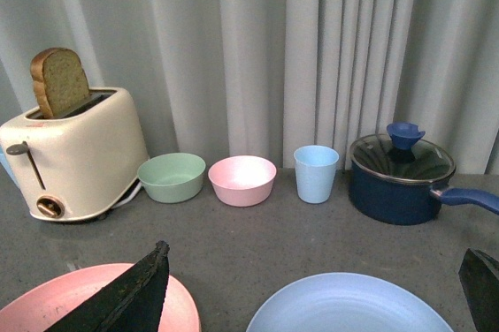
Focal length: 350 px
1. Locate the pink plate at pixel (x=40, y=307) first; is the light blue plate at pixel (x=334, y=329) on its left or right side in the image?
right
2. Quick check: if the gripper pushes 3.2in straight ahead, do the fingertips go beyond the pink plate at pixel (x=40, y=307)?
nope
